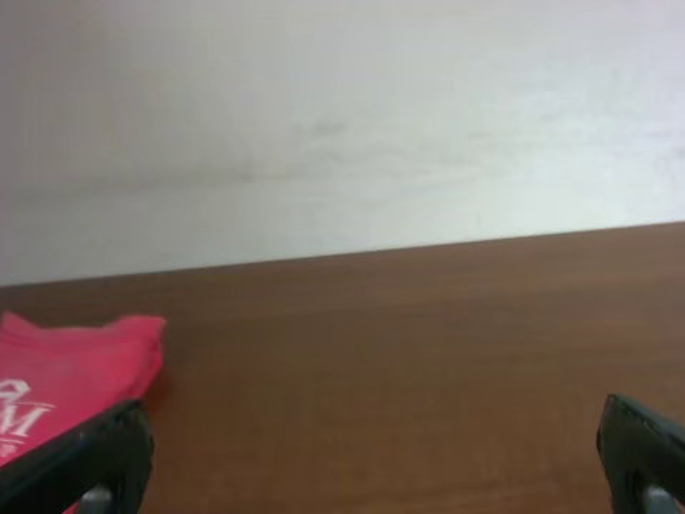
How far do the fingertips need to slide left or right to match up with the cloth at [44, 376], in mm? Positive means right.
-261
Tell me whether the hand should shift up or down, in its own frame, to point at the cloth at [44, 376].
down
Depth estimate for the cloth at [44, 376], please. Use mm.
360
